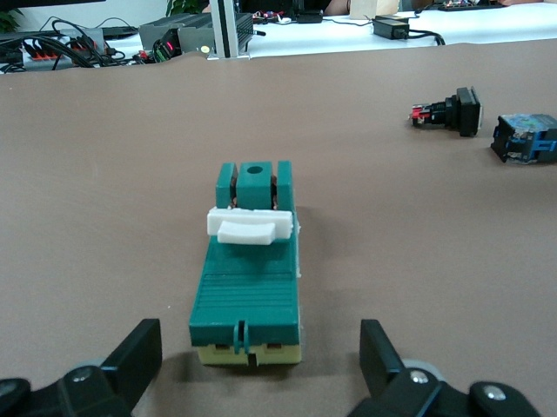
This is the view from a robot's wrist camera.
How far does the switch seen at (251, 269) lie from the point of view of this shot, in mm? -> ~150 mm
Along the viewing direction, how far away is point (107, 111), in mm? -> ~435 mm
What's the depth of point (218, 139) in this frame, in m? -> ~0.345 m
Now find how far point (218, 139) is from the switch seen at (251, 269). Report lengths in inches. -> ~8.9 in
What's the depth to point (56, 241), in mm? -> ~222 mm
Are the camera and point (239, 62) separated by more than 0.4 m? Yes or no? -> Yes
